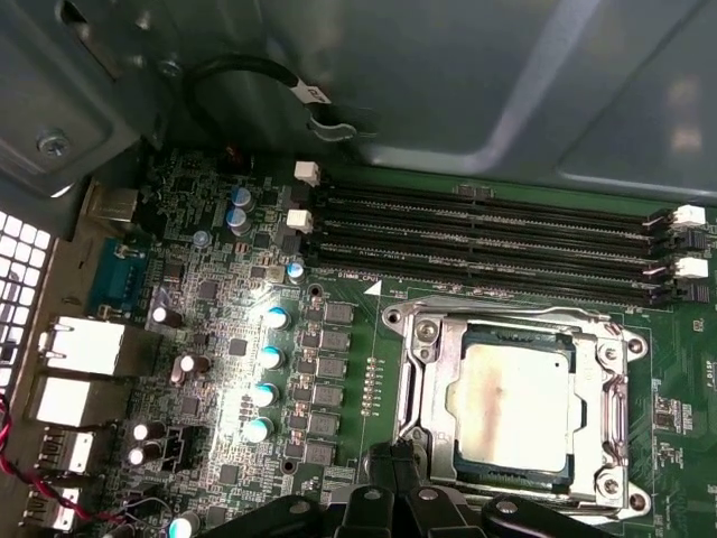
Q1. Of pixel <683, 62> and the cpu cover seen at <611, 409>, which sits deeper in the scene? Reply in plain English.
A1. Probably the cpu cover seen at <611, 409>.

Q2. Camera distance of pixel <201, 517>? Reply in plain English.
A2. It's 15.9 cm away.

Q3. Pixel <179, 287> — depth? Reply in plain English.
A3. It's 17.9 cm away.

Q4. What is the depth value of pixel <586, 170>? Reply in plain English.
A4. Somewhere near 17.4 cm.

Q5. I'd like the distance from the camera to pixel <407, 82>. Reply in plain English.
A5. It's about 14.3 cm away.

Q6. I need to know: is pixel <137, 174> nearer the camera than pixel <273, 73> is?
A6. no

